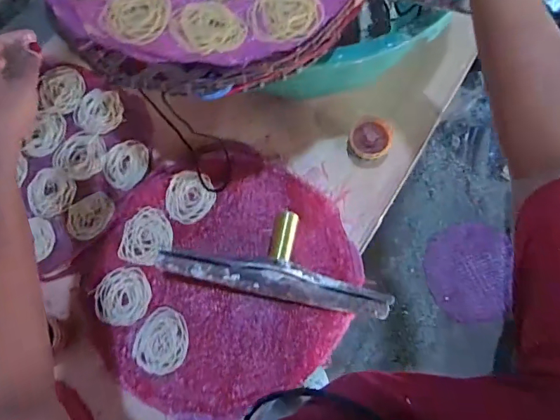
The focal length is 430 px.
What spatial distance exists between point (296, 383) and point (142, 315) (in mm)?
238

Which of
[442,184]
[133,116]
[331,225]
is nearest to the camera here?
[331,225]

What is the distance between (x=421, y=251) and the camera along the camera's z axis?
5.338 ft

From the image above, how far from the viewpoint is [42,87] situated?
0.730m

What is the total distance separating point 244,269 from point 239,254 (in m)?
0.075

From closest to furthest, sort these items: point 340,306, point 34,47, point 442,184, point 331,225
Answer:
1. point 34,47
2. point 340,306
3. point 331,225
4. point 442,184

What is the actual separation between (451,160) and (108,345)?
1.503 m

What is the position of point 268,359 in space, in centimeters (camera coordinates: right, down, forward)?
(-1.5, 20.7, 60.0)

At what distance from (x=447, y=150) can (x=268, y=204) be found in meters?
1.301

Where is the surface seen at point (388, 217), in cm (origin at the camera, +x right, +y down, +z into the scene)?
(41.0, 2.8, 163.7)

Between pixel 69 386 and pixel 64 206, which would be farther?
pixel 64 206

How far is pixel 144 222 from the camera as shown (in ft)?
2.154

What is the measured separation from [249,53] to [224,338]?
0.382 meters

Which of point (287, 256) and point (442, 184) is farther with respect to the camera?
point (442, 184)

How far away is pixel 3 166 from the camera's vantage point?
0.377 m

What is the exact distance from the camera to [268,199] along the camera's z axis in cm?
66.7

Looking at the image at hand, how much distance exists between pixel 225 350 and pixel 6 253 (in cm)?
32.4

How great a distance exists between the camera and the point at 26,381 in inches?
14.55

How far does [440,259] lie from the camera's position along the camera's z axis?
1.621 metres

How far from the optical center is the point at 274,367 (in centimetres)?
59.6

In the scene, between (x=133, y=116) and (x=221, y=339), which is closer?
(x=221, y=339)

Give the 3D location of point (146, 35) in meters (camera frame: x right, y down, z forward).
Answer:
(-0.144, -0.189, 0.469)

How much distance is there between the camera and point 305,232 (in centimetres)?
64.9
